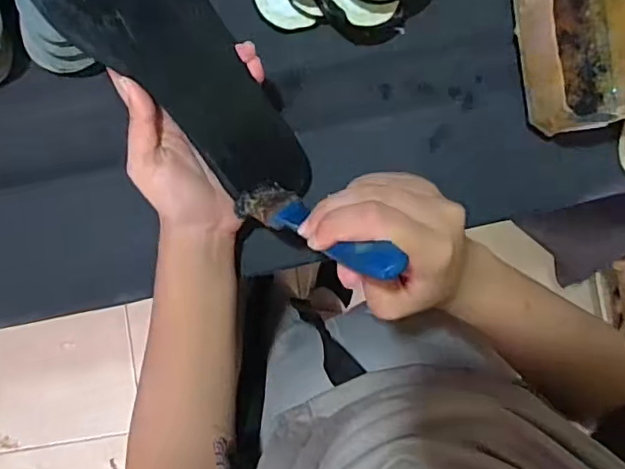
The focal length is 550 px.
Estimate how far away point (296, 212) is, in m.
0.29
